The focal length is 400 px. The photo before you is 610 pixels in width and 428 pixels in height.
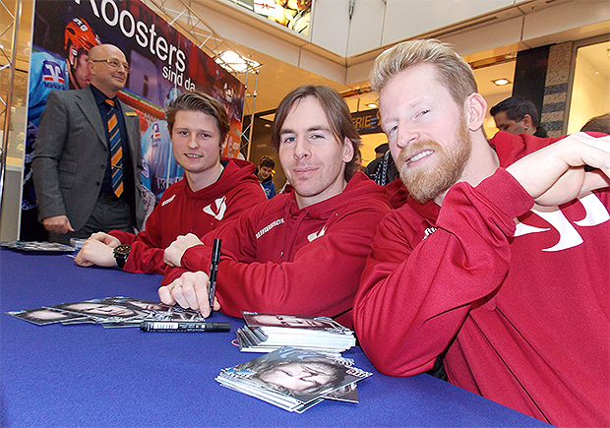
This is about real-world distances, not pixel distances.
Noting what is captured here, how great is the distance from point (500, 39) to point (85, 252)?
19.9 ft

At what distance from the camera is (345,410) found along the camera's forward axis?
682 millimetres

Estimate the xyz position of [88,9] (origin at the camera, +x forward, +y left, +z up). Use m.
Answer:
(3.28, 1.75, 1.66)

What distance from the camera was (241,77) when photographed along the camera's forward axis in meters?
8.49

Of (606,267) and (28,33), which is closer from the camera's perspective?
(606,267)

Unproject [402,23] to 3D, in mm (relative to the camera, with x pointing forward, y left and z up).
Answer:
(6973, -1685, 3286)

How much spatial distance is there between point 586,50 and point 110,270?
20.1 feet

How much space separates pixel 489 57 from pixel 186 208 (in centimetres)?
563

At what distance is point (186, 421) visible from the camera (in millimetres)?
595

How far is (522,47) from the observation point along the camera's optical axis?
571 centimetres

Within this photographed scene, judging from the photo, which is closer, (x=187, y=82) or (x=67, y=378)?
(x=67, y=378)

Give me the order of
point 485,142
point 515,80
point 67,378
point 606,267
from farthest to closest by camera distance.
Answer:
point 515,80 → point 485,142 → point 606,267 → point 67,378

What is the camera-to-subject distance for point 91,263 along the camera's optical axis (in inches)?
76.6

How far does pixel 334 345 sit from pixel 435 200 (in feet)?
1.94

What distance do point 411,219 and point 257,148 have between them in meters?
11.4

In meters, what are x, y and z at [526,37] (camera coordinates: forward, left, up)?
(5.47, -3.00, 2.38)

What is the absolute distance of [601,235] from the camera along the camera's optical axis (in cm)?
101

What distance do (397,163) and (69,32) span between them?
3049mm

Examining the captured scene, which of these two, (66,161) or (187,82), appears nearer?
(66,161)

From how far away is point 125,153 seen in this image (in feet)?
11.8

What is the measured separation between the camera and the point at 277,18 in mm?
7047

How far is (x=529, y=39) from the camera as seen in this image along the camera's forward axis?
543 cm

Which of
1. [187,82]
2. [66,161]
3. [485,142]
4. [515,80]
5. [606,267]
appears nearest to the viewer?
[606,267]
